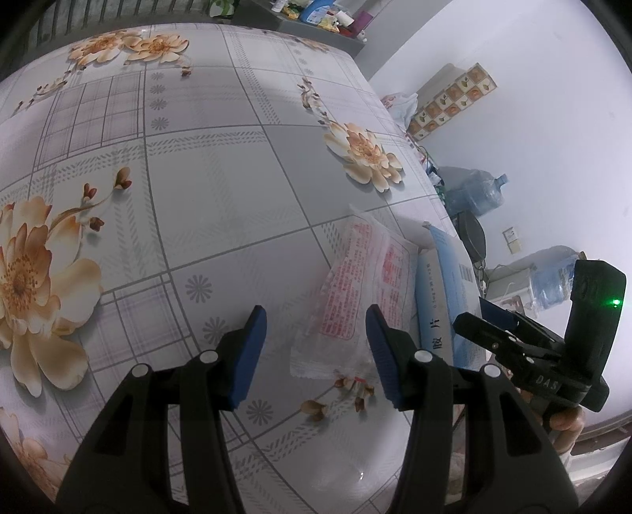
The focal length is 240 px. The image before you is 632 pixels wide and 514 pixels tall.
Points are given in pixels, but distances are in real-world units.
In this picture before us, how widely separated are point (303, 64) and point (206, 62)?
140mm

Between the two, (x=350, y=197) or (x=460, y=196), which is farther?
(x=460, y=196)

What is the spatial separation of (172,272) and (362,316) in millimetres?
124

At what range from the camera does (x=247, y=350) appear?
0.283 ft

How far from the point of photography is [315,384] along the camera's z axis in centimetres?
12.7

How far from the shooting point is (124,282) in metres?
0.094

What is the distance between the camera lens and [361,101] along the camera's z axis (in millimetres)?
301

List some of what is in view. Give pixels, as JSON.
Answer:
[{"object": "clear printed wrapper", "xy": [355, 300]}]

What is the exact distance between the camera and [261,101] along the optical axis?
19.2 cm

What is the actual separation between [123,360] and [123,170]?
0.110 meters

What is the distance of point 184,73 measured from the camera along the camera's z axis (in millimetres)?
156

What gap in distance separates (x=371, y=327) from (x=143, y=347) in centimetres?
11.2

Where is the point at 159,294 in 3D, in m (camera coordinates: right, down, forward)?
(-0.080, 0.022, 0.103)

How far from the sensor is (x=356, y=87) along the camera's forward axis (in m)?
0.311

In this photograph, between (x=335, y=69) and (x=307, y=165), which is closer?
(x=307, y=165)

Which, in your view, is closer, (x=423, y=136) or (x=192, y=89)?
(x=192, y=89)

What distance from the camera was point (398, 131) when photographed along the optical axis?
32.6cm

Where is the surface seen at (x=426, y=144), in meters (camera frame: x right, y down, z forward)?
(0.768, -0.762, 1.479)
